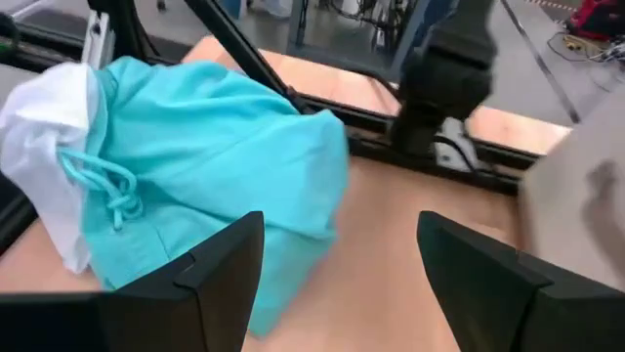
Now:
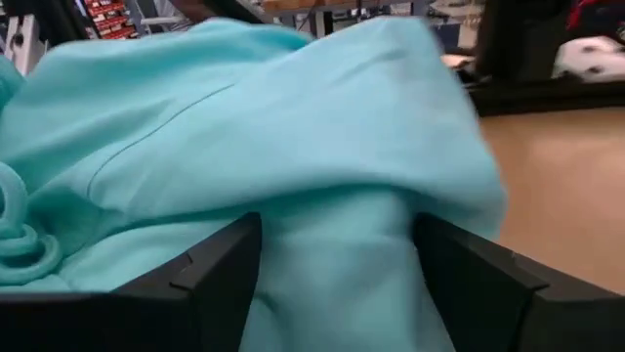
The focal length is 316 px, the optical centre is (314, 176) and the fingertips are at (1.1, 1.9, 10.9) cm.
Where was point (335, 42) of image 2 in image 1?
[293, 128]
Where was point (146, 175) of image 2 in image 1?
[191, 191]
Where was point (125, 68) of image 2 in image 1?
[181, 114]
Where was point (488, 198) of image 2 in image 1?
[325, 237]
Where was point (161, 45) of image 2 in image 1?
[202, 104]
